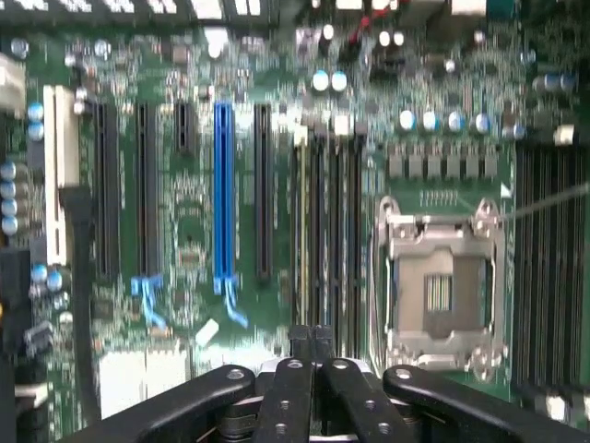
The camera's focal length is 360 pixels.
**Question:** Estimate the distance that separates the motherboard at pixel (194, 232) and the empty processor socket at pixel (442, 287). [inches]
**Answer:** 5.4 in.

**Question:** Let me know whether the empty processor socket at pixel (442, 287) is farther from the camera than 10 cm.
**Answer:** Yes.

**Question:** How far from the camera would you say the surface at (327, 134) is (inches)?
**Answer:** 7.2 in.

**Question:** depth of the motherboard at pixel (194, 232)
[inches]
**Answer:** 7.7 in.

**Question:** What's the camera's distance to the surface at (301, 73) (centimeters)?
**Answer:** 19.4 cm.

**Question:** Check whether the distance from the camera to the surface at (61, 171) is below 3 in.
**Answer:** No.

